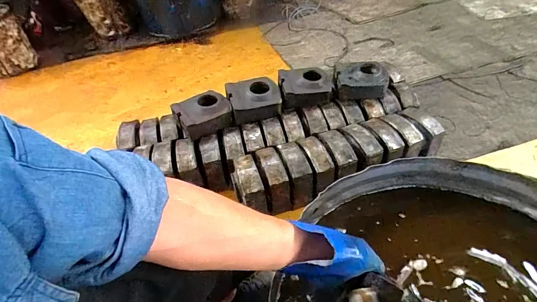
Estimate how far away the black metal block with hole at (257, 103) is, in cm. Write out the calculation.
Edge pixels: (231, 105), (281, 95)
True size: about 19.1 cm
Size in pixels = sqrt((281 - 231)^2 + (105 - 95)^2) = 51 px
Focal length: about 310 px
Distance = focal length * true size / size in pixels = 310 * 19.1 / 51 = 116.1 cm
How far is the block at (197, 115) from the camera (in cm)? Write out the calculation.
Edge pixels: (178, 124), (230, 104)
True size: about 19.9 cm
Size in pixels = sqrt((230 - 178)^2 + (124 - 104)^2) = 56 px
Distance = focal length * true size / size in pixels = 310 * 19.9 / 56 = 110.2 cm
